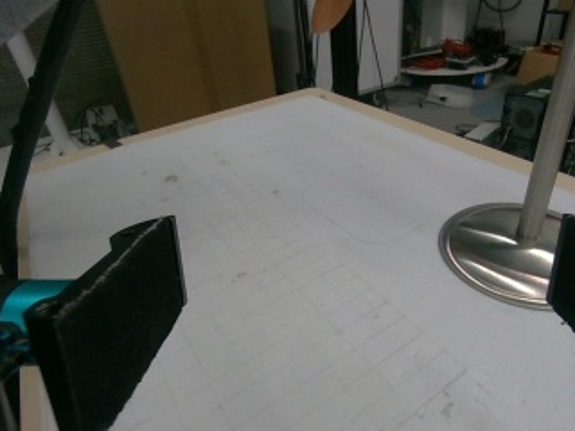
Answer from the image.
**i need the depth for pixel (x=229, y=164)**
22.1 inches

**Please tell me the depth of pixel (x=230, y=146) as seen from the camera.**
24.2 inches

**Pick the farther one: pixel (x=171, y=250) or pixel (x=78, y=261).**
pixel (x=78, y=261)

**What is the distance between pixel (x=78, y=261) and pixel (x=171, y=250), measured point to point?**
14.6 inches

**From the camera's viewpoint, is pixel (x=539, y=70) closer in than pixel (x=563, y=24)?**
yes

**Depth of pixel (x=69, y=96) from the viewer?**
95.6 inches

